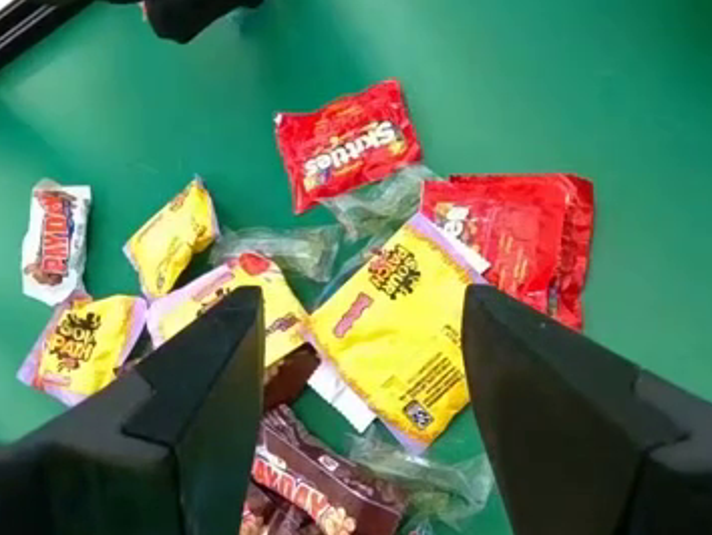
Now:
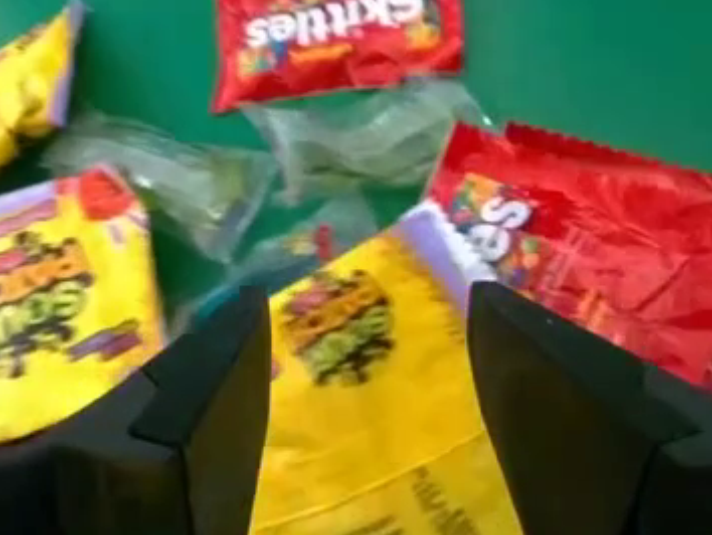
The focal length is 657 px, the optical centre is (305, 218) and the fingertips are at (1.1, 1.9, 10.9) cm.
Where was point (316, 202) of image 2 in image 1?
[366, 237]
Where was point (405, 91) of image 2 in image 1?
[396, 175]
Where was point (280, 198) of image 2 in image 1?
[348, 238]
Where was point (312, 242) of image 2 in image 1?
[369, 252]
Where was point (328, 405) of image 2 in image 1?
[398, 307]
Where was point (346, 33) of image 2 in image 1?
[358, 155]
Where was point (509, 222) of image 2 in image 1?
[460, 217]
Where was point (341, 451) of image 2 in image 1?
[409, 327]
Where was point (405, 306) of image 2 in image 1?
[420, 255]
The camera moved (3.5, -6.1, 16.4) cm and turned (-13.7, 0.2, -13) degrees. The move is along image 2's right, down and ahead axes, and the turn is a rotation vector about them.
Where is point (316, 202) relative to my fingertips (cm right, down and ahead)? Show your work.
Same point in image 1: (366, 237)
Lens distortion: small
With the camera's turn undone = (366, 237) rotated by (13.7, -0.2, 13) degrees = (377, 93)
Disparity in y = 93 - 202 = -109 px
Pixels from centre = 93 - 218 = -125 px
Depth = (focal length * move down - pixels from centre * move ahead) / disparity = (657 * (-6.1) - (-125) * 16.4) / (-109) = (-4007.7 - (-2050)) / (-109) = -1957.7 / (-109) = 18.0 cm
Right of the camera = (x - centre x) * depth / focal length = (316 - 305) * 18.0 / 657 = 0.3 cm
Down from the camera = (y - centre y) * depth / focal length = (202 - 218) * 18.0 / 657 = -0.4 cm
Offset = (right, down, depth) - fingertips = (0.3, -0.4, 18.0) - (1.1, 1.9, 10.9) = (-0.8, -2.3, 7.1) cm
Would closing now pinch that exact spot? no
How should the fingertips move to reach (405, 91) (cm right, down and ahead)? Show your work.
Same point in image 1: (396, 175)
Lens distortion: small
With the camera's turn undone = (396, 175) rotated by (13.7, -0.2, 13) degrees = (423, 36)
Disparity in y = 36 - 91 = -55 px
Pixels from centre = 36 - 218 = -182 px
Depth = (focal length * move down - pixels from centre * move ahead) / disparity = (657 * (-6.1) - (-182) * 16.4) / (-55) = (-4007.7 - (-2984.8)) / (-55) = -1022.9 / (-55) = 18.6 cm
Right of the camera = (x - centre x) * depth / focal length = (405 - 305) * 18.6 / 657 = 2.8 cm
Down from the camera = (y - centre y) * depth / focal length = (91 - 218) * 18.6 / 657 = -3.6 cm
Offset = (right, down, depth) - fingertips = (2.8, -3.6, 18.6) - (1.1, 1.9, 10.9) = (1.7, -5.5, 7.7) cm
Would closing now pinch that exact spot? no
